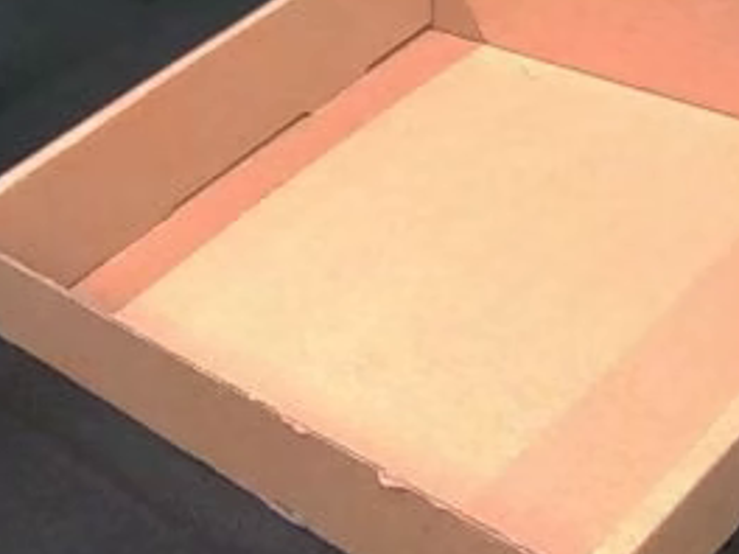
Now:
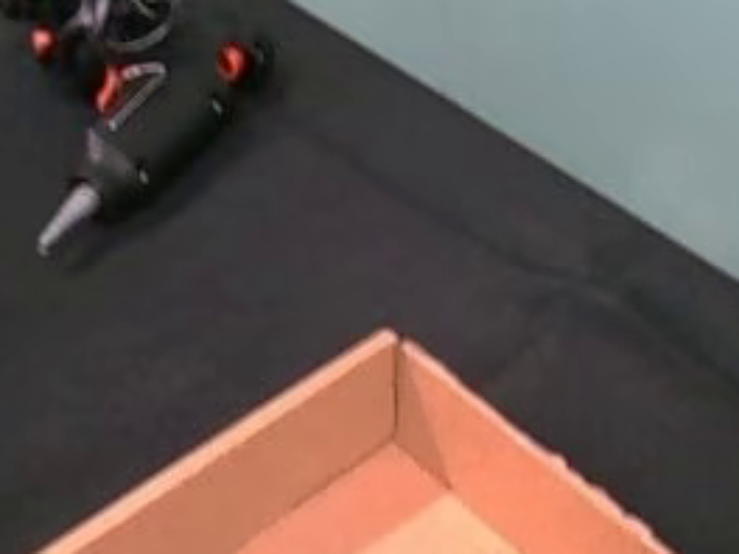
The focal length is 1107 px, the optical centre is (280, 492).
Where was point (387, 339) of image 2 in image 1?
out of view
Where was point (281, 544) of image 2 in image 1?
[361, 93]
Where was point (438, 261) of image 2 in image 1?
out of view
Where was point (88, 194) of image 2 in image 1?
out of view
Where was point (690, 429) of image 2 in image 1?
out of view
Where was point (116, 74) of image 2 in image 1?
out of view
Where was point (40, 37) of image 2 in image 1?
out of view
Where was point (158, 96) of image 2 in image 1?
out of view
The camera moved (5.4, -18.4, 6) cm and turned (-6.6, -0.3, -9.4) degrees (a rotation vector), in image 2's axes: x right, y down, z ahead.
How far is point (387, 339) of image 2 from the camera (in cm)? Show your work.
Same point in image 1: out of view, so can't triangulate
Depth ~ 28.1 cm
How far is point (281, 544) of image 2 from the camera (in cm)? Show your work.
Same point in image 1: (361, 93)
Lens distortion: small
With the camera's turn undone = (361, 93) rotated by (6.6, 0.3, 9.4) degrees = (449, -37)
Parallax in y = -37 - 544 = -581 px
Pixels from centre = -37 - 492 = -529 px
Depth = (focal length * move down - pixels from centre * move ahead) / parallax = (1107 * (-18.4) - (-529) * 6) / (-581) = (-20368.8 - (-3174)) / (-581) = -17194.8 / (-581) = 29.6 cm
